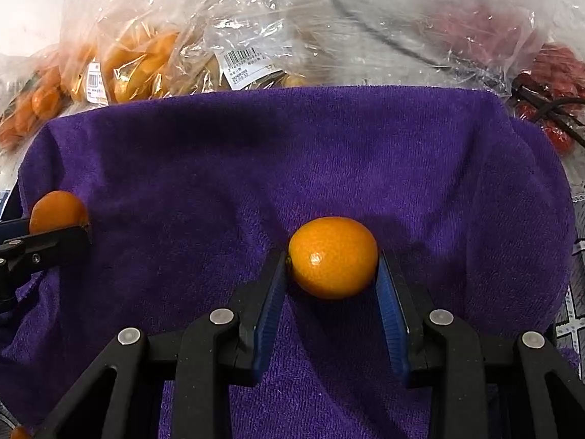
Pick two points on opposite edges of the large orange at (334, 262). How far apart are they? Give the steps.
True size ≈ 3.0 cm
Opposite edges: (327, 217), (341, 298)
Apparent size = √((341 − 327)² + (298 − 217)²) = 82 px
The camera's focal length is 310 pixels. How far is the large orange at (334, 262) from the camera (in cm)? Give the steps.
Distance from the camera = focal length × true size ÷ apparent size = 310 × 3.0 ÷ 82 = 11.3 cm
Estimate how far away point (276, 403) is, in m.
0.10
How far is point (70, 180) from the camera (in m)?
0.17
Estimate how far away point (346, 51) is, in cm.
17.5
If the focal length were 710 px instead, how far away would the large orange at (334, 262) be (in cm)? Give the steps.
Distance from the camera = focal length × true size ÷ apparent size = 710 × 3.0 ÷ 82 = 26.0 cm
